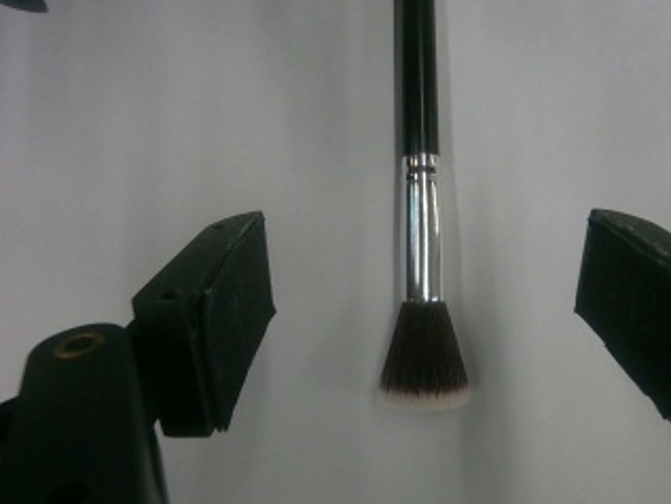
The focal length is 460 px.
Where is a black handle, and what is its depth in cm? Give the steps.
Position in the image: (422, 138)
Edge pixels: (400, 77), (434, 76)
Size in pixels = √((434 − 400)² + (77 − 76)²) = 34 px
Physical size ≈ 1.2 cm
Depth = focal length × physical size / size in pixels = 460 × 1.2 / 34 = 16.2 cm
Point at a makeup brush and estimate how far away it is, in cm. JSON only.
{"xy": [422, 373], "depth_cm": 13.0}
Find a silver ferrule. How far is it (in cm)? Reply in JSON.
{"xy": [422, 210], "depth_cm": 15.4}
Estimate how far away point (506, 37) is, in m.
0.162
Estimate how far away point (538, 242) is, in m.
0.154
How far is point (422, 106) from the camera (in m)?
0.154
